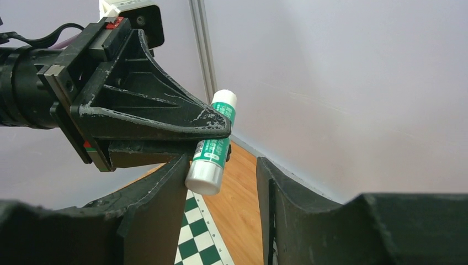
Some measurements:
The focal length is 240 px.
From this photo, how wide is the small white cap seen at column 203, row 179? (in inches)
0.7 inches
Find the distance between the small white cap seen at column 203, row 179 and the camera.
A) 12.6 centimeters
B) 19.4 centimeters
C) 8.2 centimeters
A
